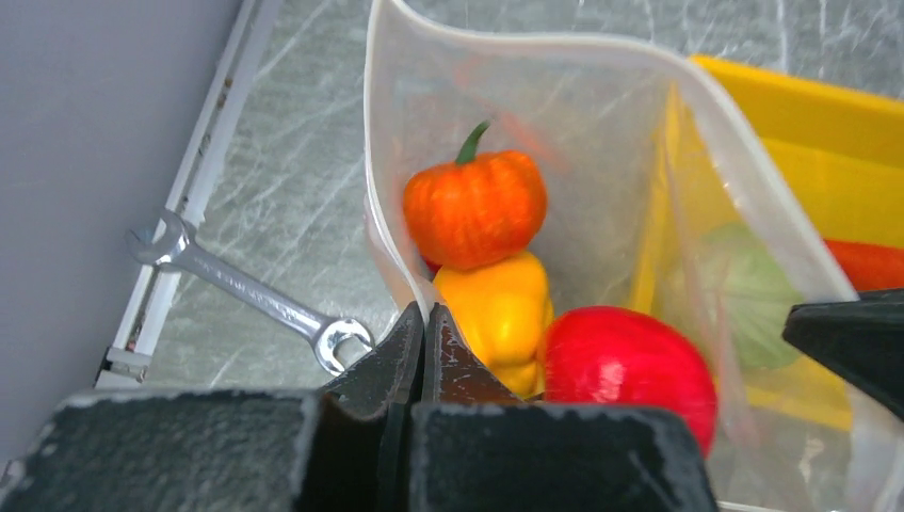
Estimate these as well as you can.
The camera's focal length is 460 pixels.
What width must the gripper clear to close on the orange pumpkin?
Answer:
Roughly 7.4 cm.
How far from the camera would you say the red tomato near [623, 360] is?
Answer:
Roughly 17.4 cm.
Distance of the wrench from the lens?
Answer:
Roughly 37.0 cm.
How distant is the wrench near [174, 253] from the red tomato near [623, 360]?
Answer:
Roughly 35.2 cm.
